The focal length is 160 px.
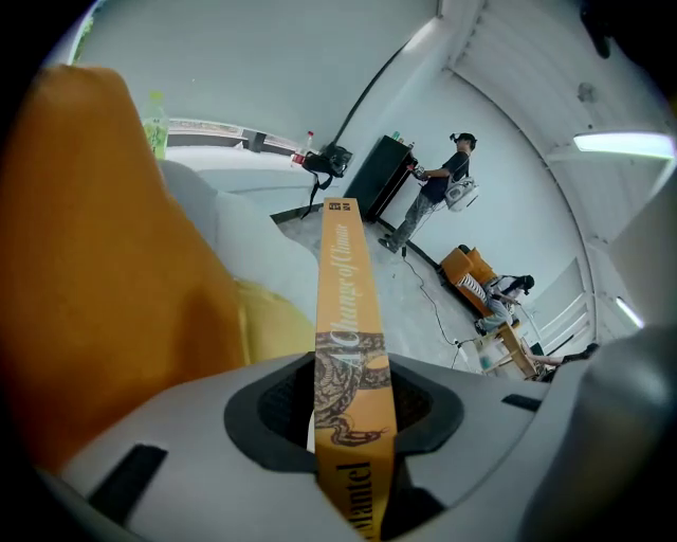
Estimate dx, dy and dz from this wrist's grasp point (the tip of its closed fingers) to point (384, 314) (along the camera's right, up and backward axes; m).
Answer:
(0.273, -0.216, -0.872)

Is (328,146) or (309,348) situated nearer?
(309,348)

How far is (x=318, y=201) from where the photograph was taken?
135.1cm

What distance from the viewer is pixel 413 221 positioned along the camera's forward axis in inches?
63.40

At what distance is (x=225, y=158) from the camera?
467mm

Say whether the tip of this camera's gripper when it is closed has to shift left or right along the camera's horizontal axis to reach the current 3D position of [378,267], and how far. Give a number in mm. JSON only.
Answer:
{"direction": "right", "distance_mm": 324}

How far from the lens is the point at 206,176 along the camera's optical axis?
0.36 metres

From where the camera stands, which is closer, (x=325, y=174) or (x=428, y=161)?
(x=325, y=174)

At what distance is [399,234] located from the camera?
1.72m

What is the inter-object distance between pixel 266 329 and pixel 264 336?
0.01 m

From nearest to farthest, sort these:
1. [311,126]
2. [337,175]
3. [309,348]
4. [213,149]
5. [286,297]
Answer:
[309,348] → [286,297] → [213,149] → [311,126] → [337,175]

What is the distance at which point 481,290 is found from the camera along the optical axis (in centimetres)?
187.7

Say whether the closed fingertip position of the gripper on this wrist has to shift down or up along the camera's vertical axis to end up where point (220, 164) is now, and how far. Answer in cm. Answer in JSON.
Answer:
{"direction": "up", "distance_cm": 42.9}

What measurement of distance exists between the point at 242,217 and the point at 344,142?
1.44 meters

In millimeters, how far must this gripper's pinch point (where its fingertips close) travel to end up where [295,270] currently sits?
405

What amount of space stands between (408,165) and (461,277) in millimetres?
1594

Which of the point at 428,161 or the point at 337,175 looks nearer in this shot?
the point at 337,175

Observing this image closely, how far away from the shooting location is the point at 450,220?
6.991 ft

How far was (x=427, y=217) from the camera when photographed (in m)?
2.23

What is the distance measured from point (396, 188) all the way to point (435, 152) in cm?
86.9

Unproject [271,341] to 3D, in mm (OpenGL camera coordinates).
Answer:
(-145, -145, -306)

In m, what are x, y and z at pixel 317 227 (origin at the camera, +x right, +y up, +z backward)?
(-0.185, 0.376, -1.275)

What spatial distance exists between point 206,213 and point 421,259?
2.64 meters

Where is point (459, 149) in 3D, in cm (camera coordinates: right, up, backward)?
(122.4, 126.6, -116.8)

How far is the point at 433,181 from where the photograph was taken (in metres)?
1.39

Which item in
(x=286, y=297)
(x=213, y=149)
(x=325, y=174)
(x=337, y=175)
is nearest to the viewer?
(x=286, y=297)

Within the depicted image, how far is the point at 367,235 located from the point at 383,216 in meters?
0.92
